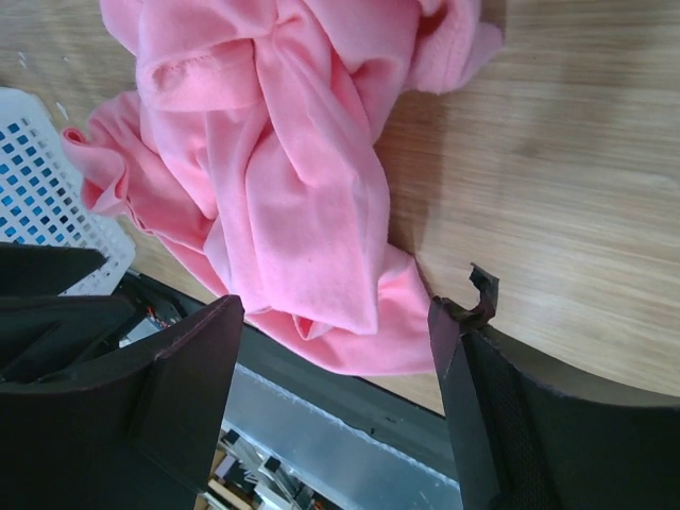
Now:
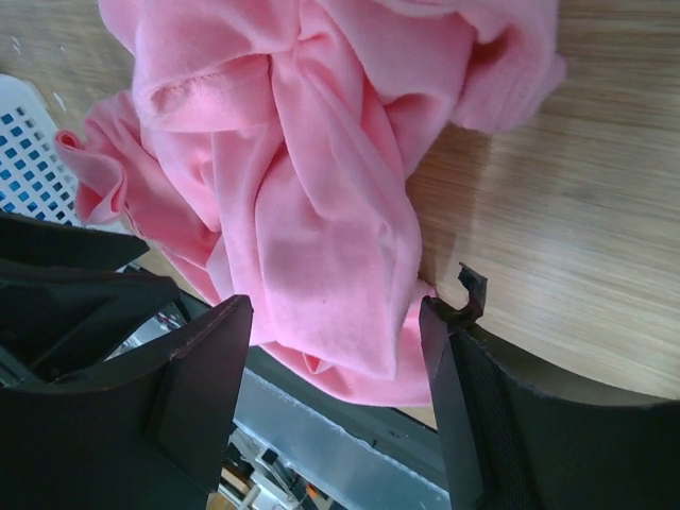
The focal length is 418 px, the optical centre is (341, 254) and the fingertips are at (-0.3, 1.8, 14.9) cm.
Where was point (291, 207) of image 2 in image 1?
[277, 175]
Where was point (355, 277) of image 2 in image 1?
[336, 235]
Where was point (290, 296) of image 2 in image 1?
[280, 257]
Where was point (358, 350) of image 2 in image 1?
[343, 305]
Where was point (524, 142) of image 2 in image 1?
[476, 107]
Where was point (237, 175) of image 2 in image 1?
[229, 151]
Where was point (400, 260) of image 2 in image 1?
[371, 211]
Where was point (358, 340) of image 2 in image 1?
[342, 296]
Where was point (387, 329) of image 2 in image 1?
[365, 279]
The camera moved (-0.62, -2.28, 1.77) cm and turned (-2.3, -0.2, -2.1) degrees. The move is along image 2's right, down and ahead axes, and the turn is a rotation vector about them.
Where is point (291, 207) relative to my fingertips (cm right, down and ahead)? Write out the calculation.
In image 1: (277, 175)
Lens distortion: small
With the camera's turn undone = (277, 175) rotated by (2.3, 0.2, 2.1) degrees = (281, 155)
Shift in y = 155 - 207 = -52 px
Pixels from centre = 155 - 254 = -99 px
Depth = (focal length · move down - pixels from centre · move ahead) / shift = (418 · (-2.28) - (-99) · 1.77) / (-52) = (-953.04 - (-175.23)) / (-52) = -777.81 / (-52) = 15.0 cm
Right of the camera = (x - centre x) · depth / focal length = (291 - 341) · 15.0 / 418 = -1.8 cm
Down from the camera = (y - centre y) · depth / focal length = (207 - 254) · 15.0 / 418 = -1.7 cm
Offset = (right, down, depth) - fingertips = (-1.8, -1.7, 15.0) - (-0.3, 1.8, 14.9) = (-1.5, -3.5, 0.1) cm
Is that point where the fingertips would close? no
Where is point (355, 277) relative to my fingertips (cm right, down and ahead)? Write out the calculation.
In image 1: (336, 235)
Lens distortion: small
With the camera's turn undone = (336, 235) rotated by (2.3, 0.2, 2.1) degrees = (338, 218)
Shift in y = 218 - 277 = -59 px
Pixels from centre = 218 - 254 = -36 px
Depth = (focal length · move down - pixels from centre · move ahead) / shift = (418 · (-2.28) - (-36) · 1.77) / (-59) = (-953.04 - (-63.72)) / (-59) = -889.32 / (-59) = 15.1 cm
Right of the camera = (x - centre x) · depth / focal length = (355 - 341) · 15.1 / 418 = 0.5 cm
Down from the camera = (y - centre y) · depth / focal length = (277 - 254) · 15.1 / 418 = 0.8 cm
Offset = (right, down, depth) - fingertips = (0.5, 0.8, 15.1) - (-0.3, 1.8, 14.9) = (0.8, -1.0, 0.2) cm
Is that point where the fingertips would close? maybe
